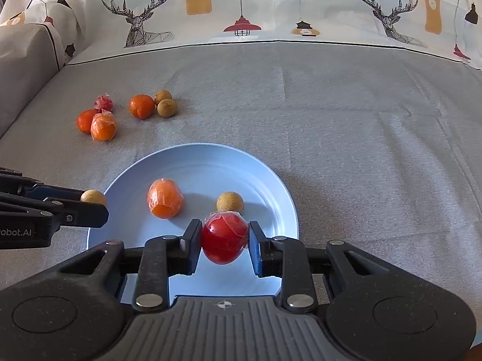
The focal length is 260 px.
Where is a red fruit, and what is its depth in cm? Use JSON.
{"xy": [224, 235], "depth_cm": 13.1}
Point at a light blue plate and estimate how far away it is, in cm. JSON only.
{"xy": [206, 170], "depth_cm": 28.0}
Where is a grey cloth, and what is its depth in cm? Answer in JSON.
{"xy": [382, 144], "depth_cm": 28.6}
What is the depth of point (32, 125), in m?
0.39
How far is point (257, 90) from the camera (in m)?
0.37
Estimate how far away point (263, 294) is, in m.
0.19
